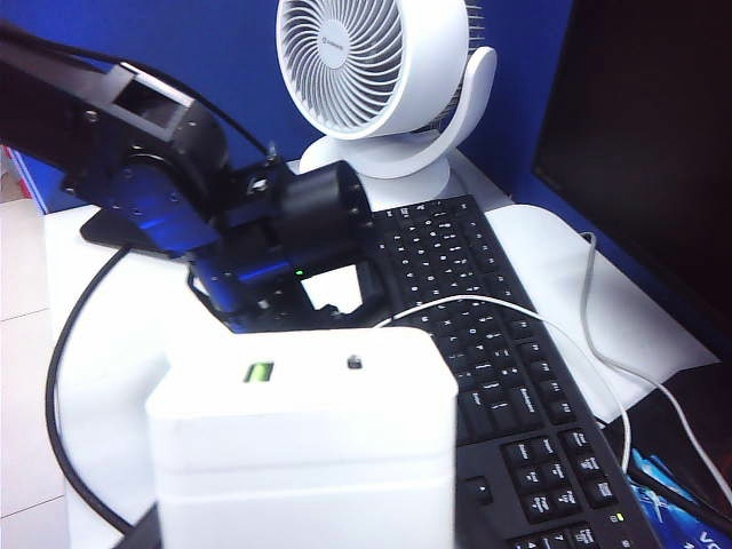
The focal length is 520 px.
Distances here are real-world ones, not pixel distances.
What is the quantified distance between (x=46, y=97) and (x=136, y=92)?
1.71 inches

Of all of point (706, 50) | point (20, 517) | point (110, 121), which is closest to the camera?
point (110, 121)

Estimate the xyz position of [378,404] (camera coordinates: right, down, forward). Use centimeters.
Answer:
(0.1, 1.7, 6.9)

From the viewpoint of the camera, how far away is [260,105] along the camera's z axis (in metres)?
0.726

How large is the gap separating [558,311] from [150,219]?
1.338 ft

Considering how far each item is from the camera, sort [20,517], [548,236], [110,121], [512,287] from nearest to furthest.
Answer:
[110,121] < [512,287] < [548,236] < [20,517]

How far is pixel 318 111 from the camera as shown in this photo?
0.595 m

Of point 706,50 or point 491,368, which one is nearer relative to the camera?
point 706,50

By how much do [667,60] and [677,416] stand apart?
0.949 feet

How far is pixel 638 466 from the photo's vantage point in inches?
16.07

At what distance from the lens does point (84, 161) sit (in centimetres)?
26.9

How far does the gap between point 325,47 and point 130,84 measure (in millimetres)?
315

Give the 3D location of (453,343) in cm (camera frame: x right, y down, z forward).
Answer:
(7.3, 6.4, 46.6)

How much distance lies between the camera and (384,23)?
501 mm

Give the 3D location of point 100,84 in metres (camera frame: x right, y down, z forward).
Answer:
(-0.136, -0.094, 0.261)

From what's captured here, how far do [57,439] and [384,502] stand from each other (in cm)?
50.8

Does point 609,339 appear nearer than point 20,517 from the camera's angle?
Yes

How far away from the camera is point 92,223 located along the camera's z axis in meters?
0.656

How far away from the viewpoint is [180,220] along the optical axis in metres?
0.279

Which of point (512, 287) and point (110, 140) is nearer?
point (110, 140)

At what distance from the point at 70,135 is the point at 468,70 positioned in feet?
1.380

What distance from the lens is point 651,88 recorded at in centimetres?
33.7

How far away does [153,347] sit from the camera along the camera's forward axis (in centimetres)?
54.6
